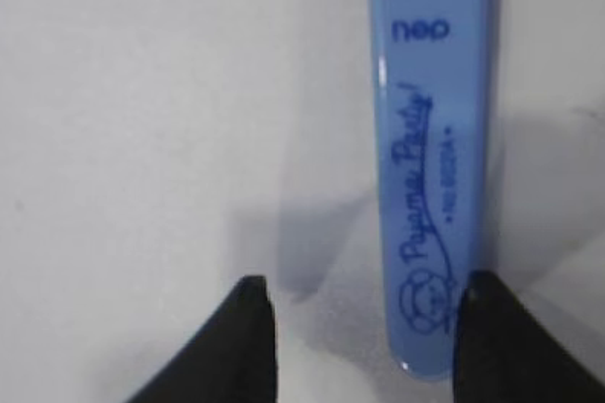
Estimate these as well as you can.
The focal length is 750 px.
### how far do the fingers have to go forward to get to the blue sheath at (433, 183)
I'd say 0.6 centimetres.

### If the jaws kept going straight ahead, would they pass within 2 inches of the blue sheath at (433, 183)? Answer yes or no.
yes

